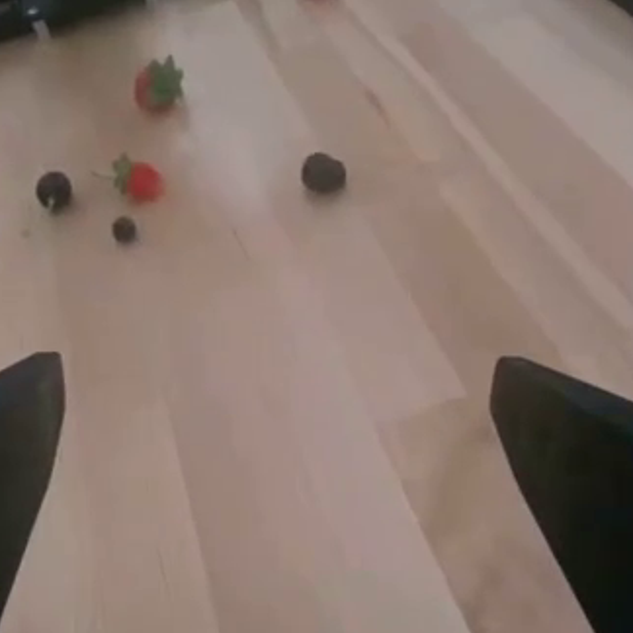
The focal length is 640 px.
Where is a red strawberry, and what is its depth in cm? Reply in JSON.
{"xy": [157, 83], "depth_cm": 46.7}
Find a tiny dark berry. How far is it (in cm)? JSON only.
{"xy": [124, 227], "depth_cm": 40.5}
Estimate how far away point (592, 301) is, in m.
0.314
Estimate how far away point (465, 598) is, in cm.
24.8
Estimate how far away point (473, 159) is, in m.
0.389
